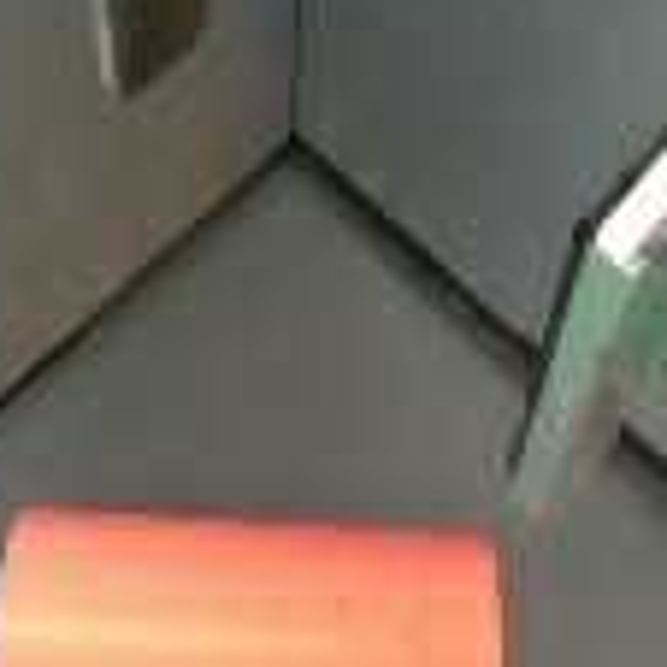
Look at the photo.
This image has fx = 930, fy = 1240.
[request] Which is the far one, pixel 528,44 or pixel 156,628?
[reply] Pixel 528,44.
[request] distance from pixel 227,368 to pixel 528,44 (cm)?
[reply] About 15.0 cm.
[request] Checking: how far is pixel 250,575 from my camera right now (cm)?
[reply] About 27.4 cm.
[request] Work out how far pixel 233,56 is from the camera's viewpoint. Report lengths in cm.
[reply] About 39.8 cm.
